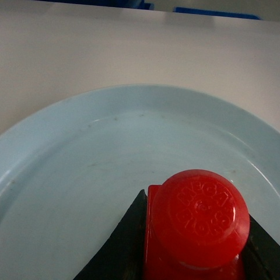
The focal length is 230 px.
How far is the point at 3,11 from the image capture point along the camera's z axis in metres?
0.253

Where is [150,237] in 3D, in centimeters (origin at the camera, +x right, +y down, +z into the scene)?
(0.3, 3.0, 7.2)

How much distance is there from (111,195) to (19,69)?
0.137 metres

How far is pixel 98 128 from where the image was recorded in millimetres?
147

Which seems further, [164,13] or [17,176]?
[164,13]

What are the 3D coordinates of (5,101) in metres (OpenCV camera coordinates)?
(-0.092, -0.026, 0.170)

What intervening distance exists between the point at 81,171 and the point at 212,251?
87 mm

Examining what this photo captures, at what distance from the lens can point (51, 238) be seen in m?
0.108

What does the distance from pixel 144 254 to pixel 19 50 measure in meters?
0.205

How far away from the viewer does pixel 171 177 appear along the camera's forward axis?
7.7cm

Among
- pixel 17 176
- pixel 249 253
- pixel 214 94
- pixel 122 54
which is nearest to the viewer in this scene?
pixel 249 253

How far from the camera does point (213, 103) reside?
146 millimetres

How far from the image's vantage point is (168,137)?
142mm

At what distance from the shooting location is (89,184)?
0.124m

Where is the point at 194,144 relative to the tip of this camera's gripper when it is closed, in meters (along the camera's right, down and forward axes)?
(0.015, -0.023, 0.039)

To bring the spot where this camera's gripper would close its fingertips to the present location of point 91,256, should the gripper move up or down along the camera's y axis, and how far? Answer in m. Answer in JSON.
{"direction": "down", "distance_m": 0.025}

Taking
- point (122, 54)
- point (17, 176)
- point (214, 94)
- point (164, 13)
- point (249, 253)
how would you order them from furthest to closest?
point (164, 13) → point (122, 54) → point (214, 94) → point (17, 176) → point (249, 253)

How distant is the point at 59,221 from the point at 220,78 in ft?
0.506

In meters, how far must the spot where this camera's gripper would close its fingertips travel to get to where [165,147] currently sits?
0.044

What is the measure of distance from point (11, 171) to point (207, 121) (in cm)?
11.4

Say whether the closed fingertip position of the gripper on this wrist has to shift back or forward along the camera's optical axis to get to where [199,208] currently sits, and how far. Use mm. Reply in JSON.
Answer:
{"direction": "back", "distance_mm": 34}

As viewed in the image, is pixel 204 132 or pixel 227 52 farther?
pixel 227 52

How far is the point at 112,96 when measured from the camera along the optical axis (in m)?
0.150

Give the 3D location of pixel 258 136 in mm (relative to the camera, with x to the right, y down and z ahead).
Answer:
(70, -2, 134)

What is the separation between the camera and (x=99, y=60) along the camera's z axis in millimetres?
200

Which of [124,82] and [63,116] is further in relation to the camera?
[124,82]

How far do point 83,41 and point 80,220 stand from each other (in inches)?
6.66
